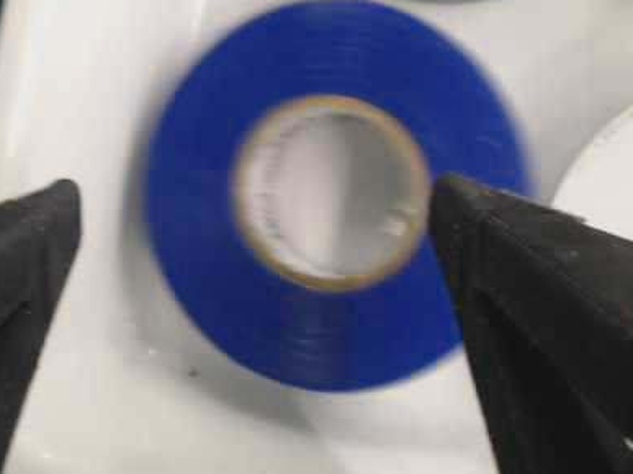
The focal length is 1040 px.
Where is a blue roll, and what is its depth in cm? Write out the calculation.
Pixel: (327, 332)
Opposite edges: (247, 366), (406, 14)
Size in pixels = √((406 - 247)² + (366 - 14)²) = 386 px
Real size ≈ 7.4 cm
Depth = focal length × real size / size in pixels = 1040 × 7.4 / 386 = 19.9 cm
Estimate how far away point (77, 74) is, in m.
0.201
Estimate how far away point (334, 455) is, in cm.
20.7
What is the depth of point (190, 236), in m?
0.206
